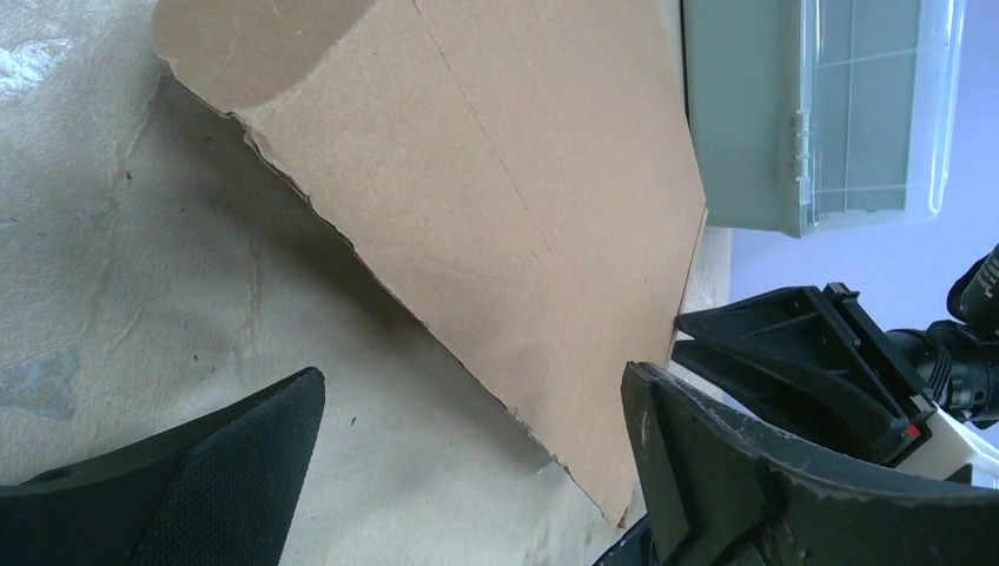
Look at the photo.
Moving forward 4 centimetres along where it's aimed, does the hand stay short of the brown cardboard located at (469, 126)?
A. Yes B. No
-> A
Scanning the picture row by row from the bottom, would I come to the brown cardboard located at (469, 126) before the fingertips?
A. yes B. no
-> B
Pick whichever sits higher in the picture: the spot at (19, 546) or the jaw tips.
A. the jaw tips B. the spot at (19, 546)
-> A
